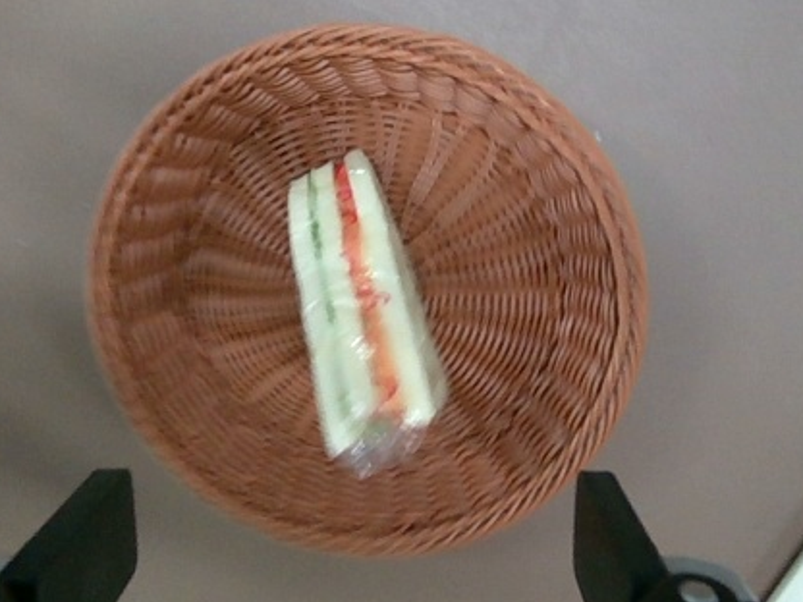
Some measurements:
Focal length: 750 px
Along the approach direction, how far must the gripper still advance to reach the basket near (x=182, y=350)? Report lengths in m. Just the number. 0.270
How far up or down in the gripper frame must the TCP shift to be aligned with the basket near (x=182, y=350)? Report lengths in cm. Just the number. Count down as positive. 5.7
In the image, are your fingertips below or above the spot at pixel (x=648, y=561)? above
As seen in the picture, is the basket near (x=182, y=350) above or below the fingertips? above
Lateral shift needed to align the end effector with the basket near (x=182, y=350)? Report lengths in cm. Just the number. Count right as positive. -12.3
